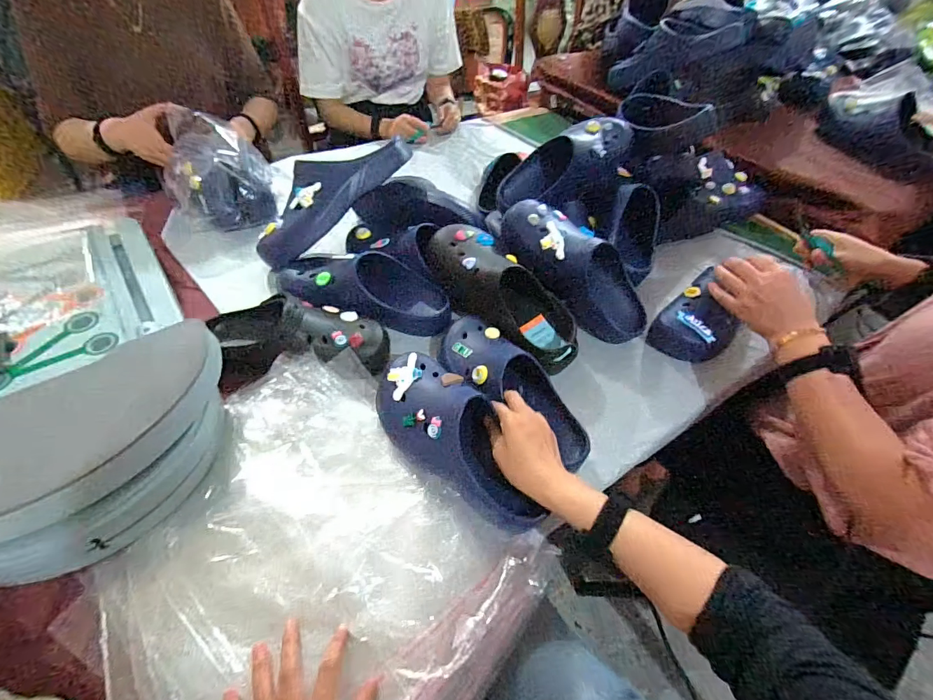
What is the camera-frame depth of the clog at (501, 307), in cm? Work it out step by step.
Opposite edges: (433, 234), (569, 364)
Physical size across the line of sight ≈ 27.8 cm
Size in pixels = √((569 − 433)² + (364 − 234)²) = 188 px
Focal length ≈ 420 px
Depth = focal length × physical size ÷ size in pixels = 420 × 27.8 ÷ 188 = 62.1 cm
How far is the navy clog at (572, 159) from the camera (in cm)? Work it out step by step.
Opposite edges: (495, 200), (633, 135)
Physical size across the line of sight ≈ 26.5 cm
Size in pixels = √((633 − 495)² + (200 − 135)²) = 153 px
Depth = focal length × physical size ÷ size in pixels = 420 × 26.5 ÷ 153 = 72.7 cm
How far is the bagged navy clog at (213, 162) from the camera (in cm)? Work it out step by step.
Opposite edges: (218, 117), (218, 229)
Physical size across the line of sight ≈ 21.2 cm
Size in pixels = 229 − 117 = 112 px
Depth = focal length × physical size ÷ size in pixels = 420 × 21.2 ÷ 112 = 79.5 cm
